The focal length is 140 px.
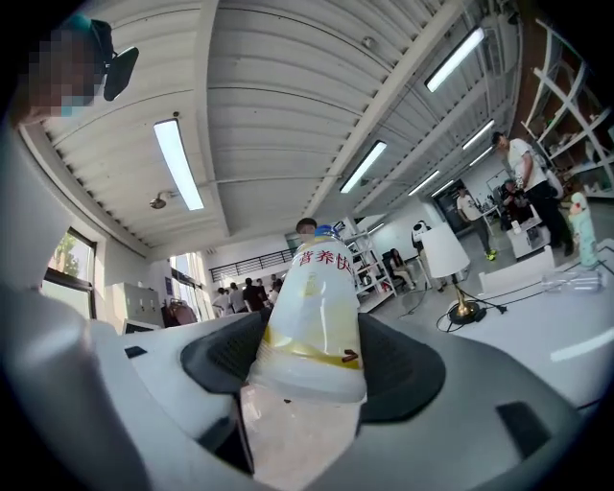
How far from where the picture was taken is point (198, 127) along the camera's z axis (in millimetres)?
881

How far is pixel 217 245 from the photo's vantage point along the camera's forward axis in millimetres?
2884

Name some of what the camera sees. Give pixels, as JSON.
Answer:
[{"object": "clear plastic bottle", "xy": [314, 297]}]

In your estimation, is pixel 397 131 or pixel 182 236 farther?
pixel 182 236

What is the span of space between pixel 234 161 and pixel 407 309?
12.101ft

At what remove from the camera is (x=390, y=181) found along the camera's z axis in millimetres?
3384

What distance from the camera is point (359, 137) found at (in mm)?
1732

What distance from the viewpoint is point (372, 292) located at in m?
3.89

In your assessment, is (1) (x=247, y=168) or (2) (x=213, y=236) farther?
(2) (x=213, y=236)

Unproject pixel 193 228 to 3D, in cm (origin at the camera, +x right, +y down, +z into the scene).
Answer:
(-231.8, -30.6, 240.4)

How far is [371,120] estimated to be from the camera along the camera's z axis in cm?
147.4

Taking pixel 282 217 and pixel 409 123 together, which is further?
pixel 282 217

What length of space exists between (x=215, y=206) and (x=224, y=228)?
0.74 meters

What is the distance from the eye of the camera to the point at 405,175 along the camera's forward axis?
142.25 inches

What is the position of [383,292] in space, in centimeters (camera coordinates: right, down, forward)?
(195.5, 131.2, 353.8)

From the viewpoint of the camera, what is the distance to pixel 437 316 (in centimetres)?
149.7

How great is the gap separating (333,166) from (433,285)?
325.3 cm

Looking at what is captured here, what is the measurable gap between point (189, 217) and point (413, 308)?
432.2 centimetres
